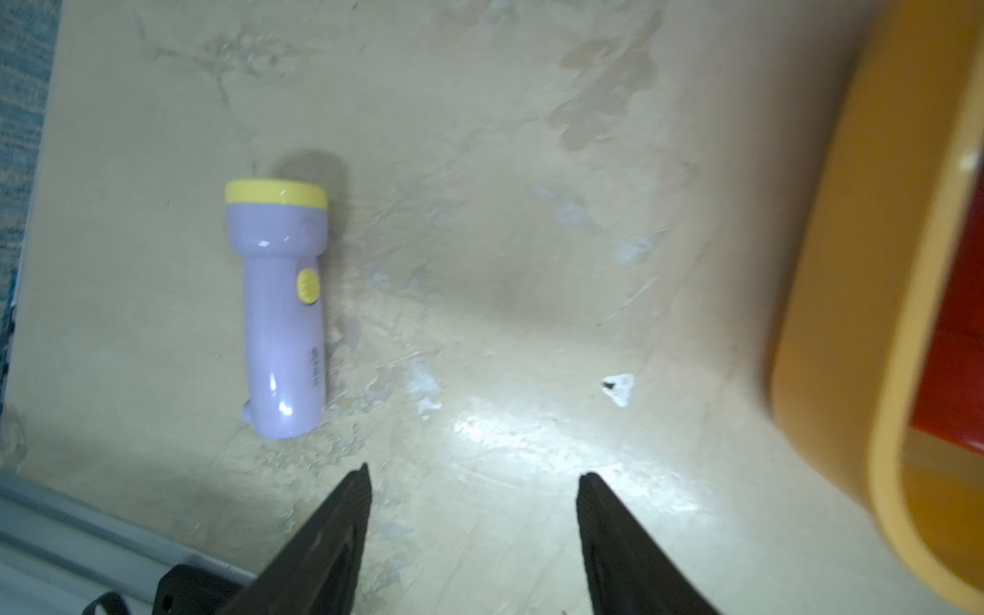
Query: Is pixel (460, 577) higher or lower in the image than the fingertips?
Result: Lower.
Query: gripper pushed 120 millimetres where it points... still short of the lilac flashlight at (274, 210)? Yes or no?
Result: No.
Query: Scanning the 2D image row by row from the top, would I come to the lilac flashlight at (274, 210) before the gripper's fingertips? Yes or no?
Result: Yes.
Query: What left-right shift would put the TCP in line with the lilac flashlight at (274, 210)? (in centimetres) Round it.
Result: left: 9
